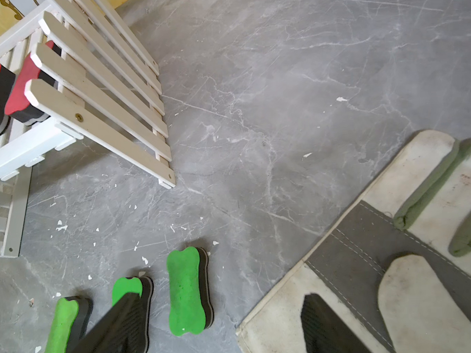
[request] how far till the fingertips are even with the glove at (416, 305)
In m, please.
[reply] approx. 0.050 metres
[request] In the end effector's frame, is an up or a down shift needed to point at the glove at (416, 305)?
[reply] down
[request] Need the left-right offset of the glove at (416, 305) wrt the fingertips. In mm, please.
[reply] right: 145 millimetres
